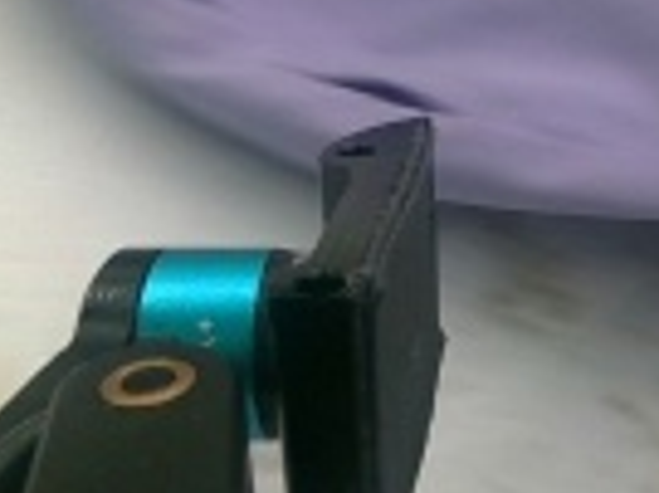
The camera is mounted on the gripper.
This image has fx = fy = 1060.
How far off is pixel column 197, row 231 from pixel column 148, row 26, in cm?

Looks like 3.6 centimetres.

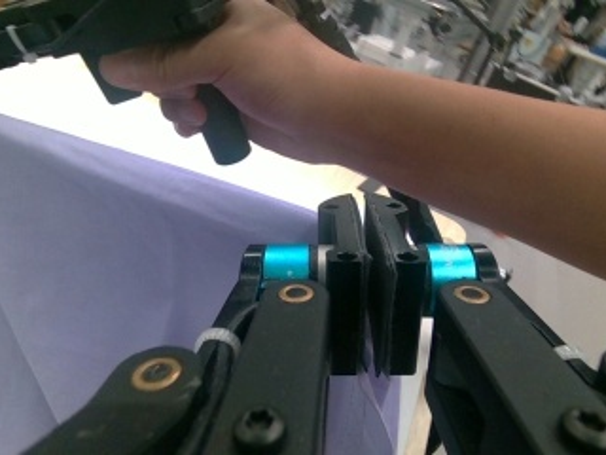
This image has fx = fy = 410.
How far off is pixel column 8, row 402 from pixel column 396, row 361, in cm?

Looks like 20.6 centimetres.

